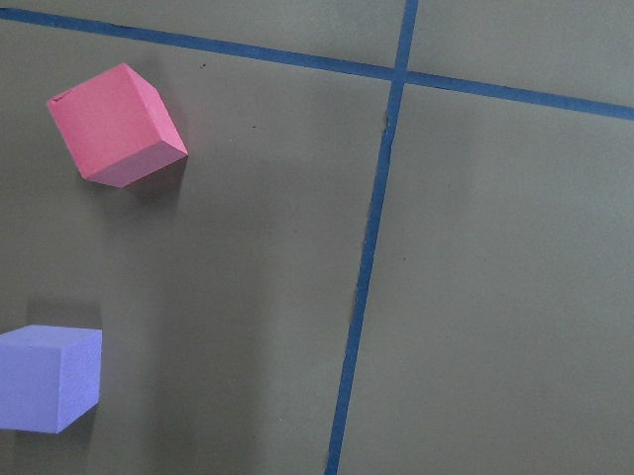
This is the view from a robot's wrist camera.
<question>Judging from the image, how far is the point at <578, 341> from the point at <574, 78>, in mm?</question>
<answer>214 millimetres</answer>
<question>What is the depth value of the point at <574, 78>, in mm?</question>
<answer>370 millimetres</answer>
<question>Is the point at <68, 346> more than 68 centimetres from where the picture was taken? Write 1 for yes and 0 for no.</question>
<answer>0</answer>
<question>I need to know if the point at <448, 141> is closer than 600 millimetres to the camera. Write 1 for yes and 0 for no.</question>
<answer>1</answer>
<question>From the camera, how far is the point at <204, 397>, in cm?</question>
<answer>37.6 centimetres</answer>
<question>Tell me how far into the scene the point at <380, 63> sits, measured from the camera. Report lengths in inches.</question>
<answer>14.6 inches</answer>
